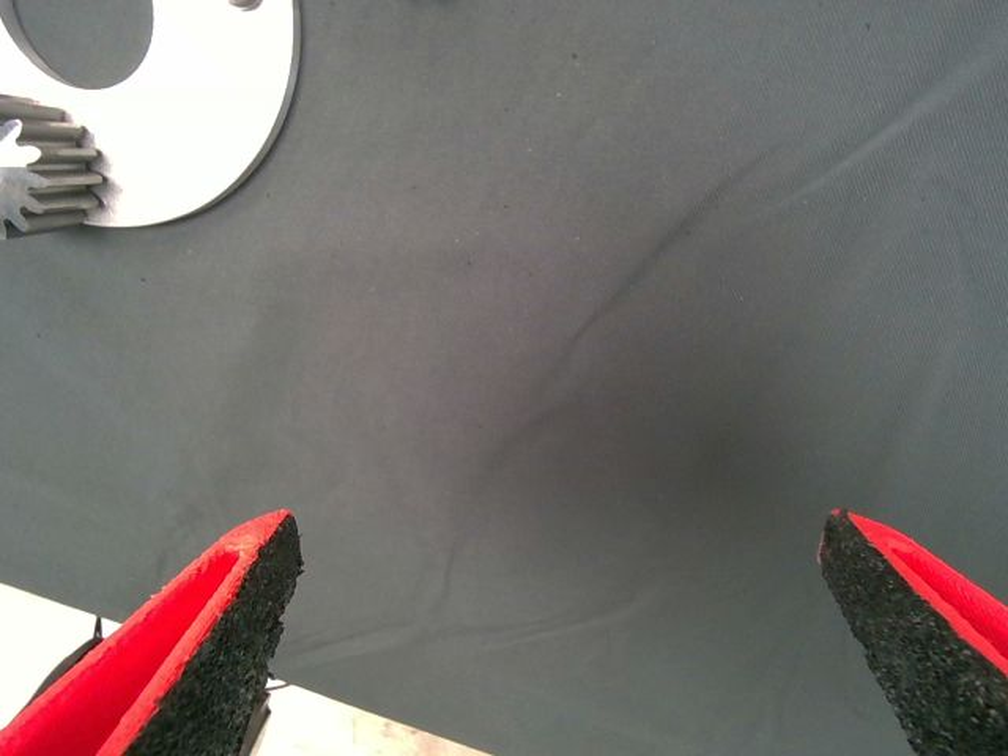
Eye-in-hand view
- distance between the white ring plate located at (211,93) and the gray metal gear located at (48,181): 2.2 in
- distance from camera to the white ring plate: 7.5 in
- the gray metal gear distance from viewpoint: 7.0 in
